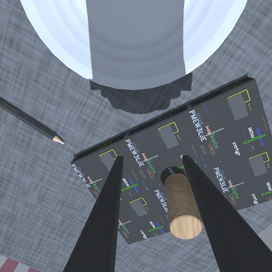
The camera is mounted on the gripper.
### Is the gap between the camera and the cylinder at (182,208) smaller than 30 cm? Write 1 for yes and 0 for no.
1

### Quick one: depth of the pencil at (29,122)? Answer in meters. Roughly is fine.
Depth: 0.23 m.

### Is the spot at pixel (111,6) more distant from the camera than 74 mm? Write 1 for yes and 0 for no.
1

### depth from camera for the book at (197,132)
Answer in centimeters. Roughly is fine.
It's about 21 cm away.

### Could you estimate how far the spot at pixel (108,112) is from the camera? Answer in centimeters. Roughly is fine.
It's about 22 cm away.

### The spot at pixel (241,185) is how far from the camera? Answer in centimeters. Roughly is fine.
I'd estimate 23 cm.

